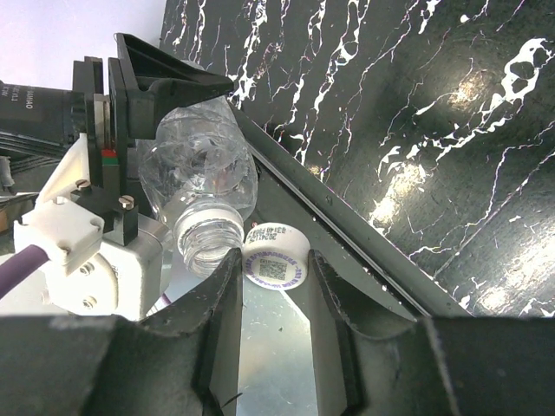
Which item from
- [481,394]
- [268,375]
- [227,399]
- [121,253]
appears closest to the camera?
[481,394]

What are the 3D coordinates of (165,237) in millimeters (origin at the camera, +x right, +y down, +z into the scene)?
(-48, 10, 139)

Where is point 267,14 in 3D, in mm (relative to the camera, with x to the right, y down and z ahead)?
(-16, -242, 413)

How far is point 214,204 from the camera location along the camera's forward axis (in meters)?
0.197

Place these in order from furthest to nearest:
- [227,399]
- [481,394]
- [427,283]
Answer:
[427,283]
[227,399]
[481,394]

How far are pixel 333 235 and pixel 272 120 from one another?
167 millimetres

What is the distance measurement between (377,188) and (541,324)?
325 millimetres

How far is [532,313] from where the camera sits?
26.8cm

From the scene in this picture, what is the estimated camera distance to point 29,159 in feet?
0.562

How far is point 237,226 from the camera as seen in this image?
7.84 inches

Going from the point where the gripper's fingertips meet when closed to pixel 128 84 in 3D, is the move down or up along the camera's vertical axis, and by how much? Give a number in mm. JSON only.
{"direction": "up", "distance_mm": 76}

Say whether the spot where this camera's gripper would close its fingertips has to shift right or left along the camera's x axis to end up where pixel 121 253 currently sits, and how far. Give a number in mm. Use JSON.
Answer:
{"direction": "left", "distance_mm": 57}

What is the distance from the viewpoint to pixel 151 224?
14.0 cm

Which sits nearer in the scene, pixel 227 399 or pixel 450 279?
pixel 227 399

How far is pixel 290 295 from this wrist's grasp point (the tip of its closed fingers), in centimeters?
32.6

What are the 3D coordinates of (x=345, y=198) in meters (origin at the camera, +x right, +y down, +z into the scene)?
(0.072, -0.014, 0.378)

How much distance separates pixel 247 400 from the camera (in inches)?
23.16

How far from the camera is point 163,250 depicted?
13.7cm

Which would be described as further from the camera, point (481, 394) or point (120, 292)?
point (120, 292)

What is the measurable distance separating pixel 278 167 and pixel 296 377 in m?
0.297

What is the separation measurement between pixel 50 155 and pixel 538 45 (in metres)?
0.319

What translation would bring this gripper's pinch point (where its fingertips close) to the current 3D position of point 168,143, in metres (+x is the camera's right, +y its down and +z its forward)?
(-0.068, -0.062, 0.060)

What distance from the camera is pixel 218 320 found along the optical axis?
7.6 centimetres

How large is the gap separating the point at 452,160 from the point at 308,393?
363 mm

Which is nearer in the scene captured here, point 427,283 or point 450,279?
point 450,279

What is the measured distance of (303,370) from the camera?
1.536 ft

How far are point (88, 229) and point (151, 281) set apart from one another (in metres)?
0.038
